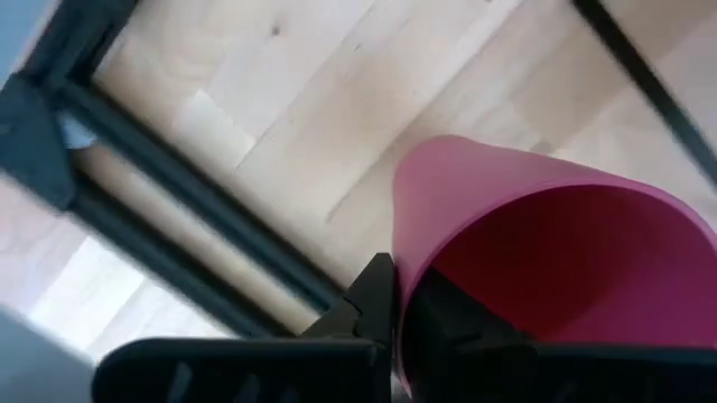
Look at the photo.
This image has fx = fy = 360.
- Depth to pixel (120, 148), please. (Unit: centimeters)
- approximately 20.6 cm
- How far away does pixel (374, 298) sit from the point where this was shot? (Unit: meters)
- approximately 0.073 m
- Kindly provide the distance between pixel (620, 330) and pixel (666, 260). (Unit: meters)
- approximately 0.026 m
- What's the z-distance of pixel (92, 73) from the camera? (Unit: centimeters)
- approximately 20.7 cm
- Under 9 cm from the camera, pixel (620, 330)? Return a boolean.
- false
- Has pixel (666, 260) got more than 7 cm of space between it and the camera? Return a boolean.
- true
